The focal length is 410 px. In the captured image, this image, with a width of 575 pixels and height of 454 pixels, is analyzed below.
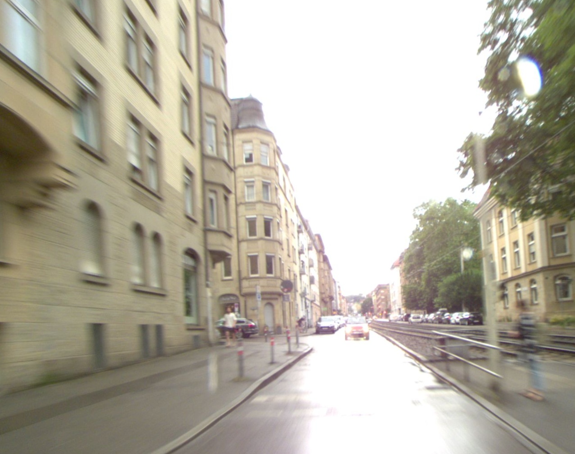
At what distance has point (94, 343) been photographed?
10800 millimetres

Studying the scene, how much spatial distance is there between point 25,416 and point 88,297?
13.6 ft

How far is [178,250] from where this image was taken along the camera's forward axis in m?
16.4

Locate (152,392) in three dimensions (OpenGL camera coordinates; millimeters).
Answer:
(-2779, -3440, -8484)

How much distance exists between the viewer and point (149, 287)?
13.8 meters

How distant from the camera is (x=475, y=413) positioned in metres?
6.69

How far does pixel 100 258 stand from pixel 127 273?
1.10 metres

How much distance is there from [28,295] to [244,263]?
27104 millimetres

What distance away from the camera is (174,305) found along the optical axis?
1533 centimetres

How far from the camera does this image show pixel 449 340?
28098 millimetres

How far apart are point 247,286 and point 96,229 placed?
24.1 metres

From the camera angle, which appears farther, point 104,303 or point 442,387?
point 104,303

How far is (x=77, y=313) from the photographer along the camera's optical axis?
404 inches

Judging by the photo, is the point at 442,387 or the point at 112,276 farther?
the point at 112,276

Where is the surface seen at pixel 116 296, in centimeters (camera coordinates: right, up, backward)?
(-459, -198, -1193)

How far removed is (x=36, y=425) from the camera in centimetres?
633

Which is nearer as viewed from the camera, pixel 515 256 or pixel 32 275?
pixel 32 275

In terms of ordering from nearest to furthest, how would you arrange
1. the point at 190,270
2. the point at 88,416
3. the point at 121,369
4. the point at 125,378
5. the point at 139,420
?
1. the point at 88,416
2. the point at 139,420
3. the point at 125,378
4. the point at 121,369
5. the point at 190,270

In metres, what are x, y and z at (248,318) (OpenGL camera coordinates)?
(-3.18, -7.82, -35.00)

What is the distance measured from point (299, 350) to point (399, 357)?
4581 millimetres

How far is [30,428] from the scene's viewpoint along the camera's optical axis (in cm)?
613

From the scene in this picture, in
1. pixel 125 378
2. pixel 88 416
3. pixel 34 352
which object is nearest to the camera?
pixel 88 416

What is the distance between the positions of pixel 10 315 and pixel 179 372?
4.36 metres
